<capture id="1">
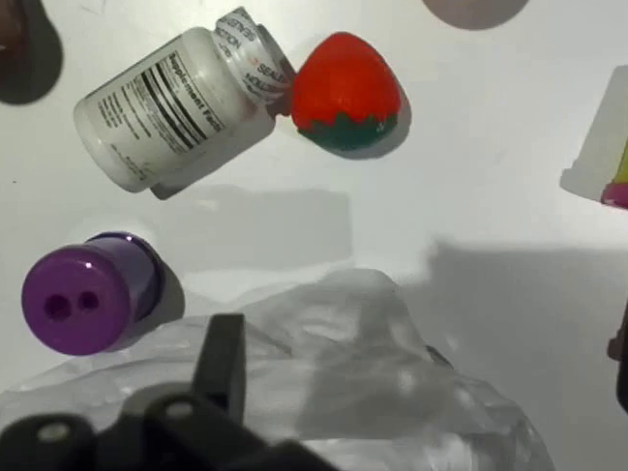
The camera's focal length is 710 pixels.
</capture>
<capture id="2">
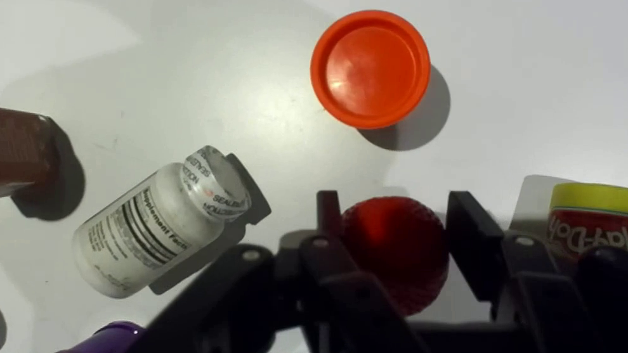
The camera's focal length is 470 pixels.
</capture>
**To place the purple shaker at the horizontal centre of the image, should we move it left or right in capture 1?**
Right

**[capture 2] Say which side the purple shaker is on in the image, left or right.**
Left

